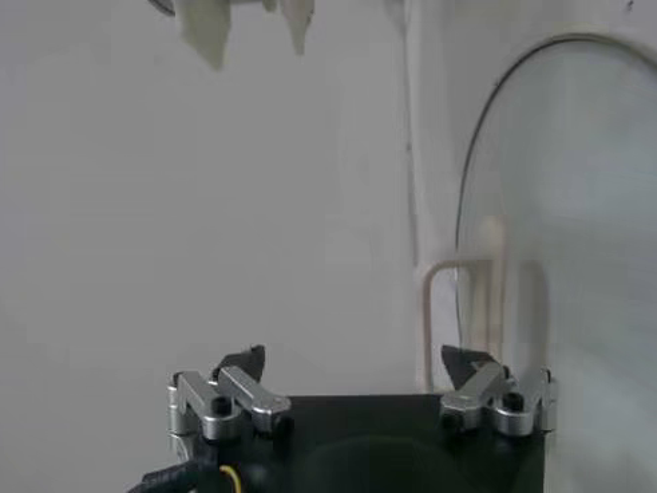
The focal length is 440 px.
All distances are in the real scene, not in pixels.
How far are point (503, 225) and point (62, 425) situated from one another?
0.60 meters

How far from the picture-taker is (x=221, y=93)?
0.57 metres

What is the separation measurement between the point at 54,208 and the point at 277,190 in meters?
0.29

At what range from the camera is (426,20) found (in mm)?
449

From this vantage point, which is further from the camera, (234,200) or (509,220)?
(234,200)

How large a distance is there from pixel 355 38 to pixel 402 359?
427 mm

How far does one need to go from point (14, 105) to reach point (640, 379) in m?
0.69

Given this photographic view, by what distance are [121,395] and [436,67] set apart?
0.55 m

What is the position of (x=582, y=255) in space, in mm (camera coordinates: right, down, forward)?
(116, 4, 200)

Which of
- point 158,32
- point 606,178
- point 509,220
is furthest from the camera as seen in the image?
point 158,32

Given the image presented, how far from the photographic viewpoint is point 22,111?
55.9cm

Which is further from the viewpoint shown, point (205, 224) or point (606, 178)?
point (205, 224)

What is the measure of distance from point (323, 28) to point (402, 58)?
10.9 cm

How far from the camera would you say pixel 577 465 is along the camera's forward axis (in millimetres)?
217

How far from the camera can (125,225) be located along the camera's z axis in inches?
22.40

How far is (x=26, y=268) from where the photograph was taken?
1.858 ft

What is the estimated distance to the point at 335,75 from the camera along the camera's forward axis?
22.54 inches

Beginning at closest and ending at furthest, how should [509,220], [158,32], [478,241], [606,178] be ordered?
[606,178], [509,220], [478,241], [158,32]

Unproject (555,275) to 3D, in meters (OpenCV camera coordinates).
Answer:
(0.116, 0.015, 0.224)

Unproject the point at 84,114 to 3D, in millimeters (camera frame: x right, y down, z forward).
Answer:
(-313, -169, 562)

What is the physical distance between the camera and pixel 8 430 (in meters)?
0.57

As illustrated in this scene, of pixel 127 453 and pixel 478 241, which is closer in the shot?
pixel 478 241

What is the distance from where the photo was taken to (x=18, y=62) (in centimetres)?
55.7
